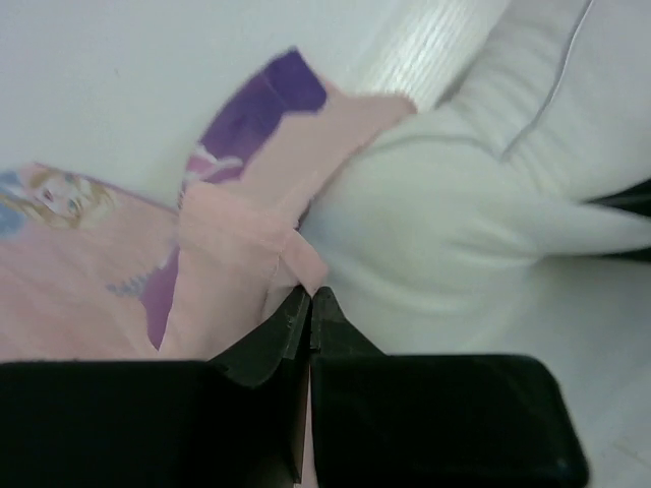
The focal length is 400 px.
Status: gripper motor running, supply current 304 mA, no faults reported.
How far into the scene is point (596,112), counting from the camera in mm?
Answer: 168mm
Depth to the point near (234,254), please. (in mm)
Answer: 149mm
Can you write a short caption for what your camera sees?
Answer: A dark gripper closes on a piece of printed fabric beside something soft and white.
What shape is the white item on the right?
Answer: Puffy and rounded, like a cushion
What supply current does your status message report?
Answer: 304 mA
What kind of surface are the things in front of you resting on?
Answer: They are resting on a plain, smooth, whitish surface.
When you look at this photo, can you tell me which of the two, point (340,267) or point (35,279), is positioned farther away from the camera that took it?
Answer: Point (35,279)
Measure how far the pillow near (427,224) and the point near (234,254) are from each other. (in mm)
Answer: 76mm
